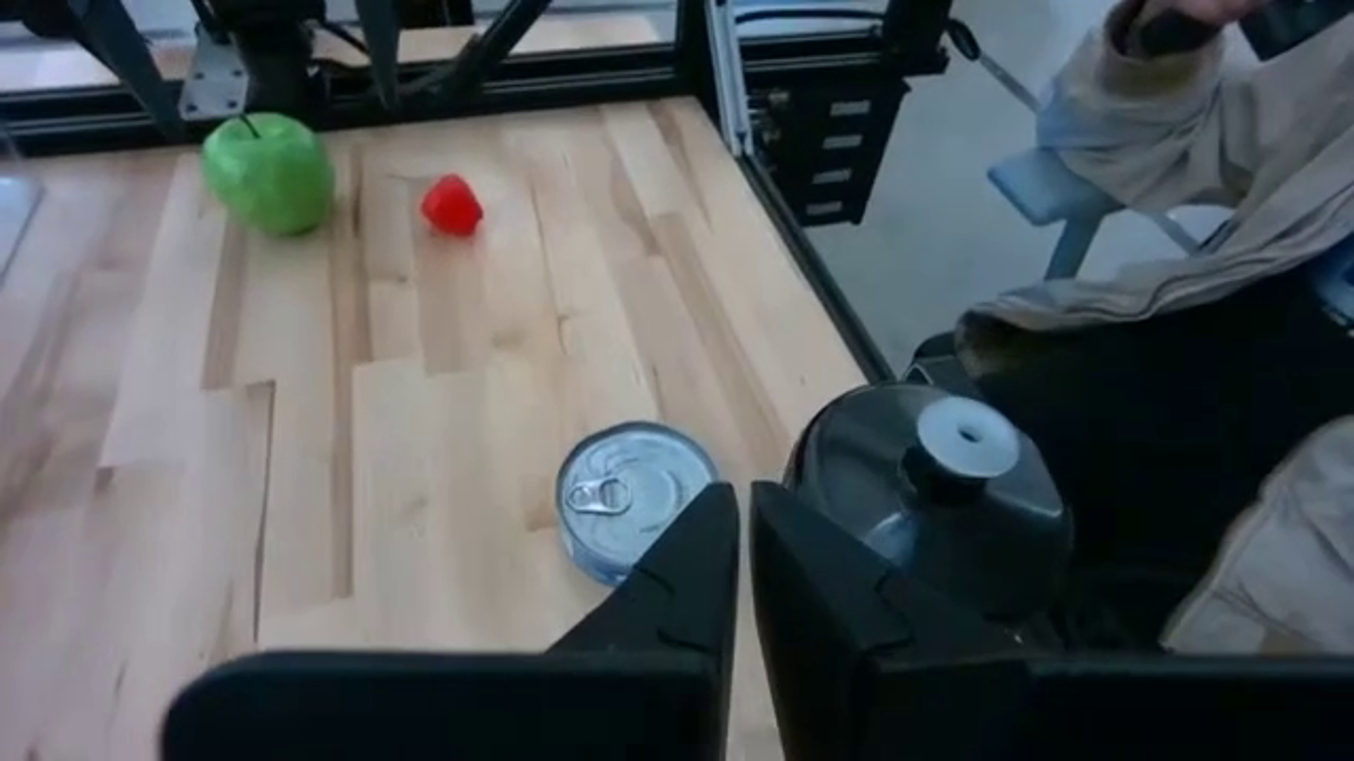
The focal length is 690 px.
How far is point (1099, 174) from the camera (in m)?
0.717
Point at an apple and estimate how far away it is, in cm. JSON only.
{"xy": [269, 172], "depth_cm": 45.5}
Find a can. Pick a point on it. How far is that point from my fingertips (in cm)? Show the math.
Where the fingertips would meet: pixel (746, 506), depth ≈ 11.0 cm
Can: pixel (631, 497), depth ≈ 35.1 cm
Ahead = object depth - fingertip depth = 35.1 - 11.0 = 24.1 cm
Right of the fingertips ≈ -3.6 cm
Down from the fingertips ≈ 3.8 cm
Distance = √(ahead² + right² + down²) = √(24.1² + (-3.6)² + 3.8²) = 24.7 cm
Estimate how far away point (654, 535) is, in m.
0.339
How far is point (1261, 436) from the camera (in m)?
0.542
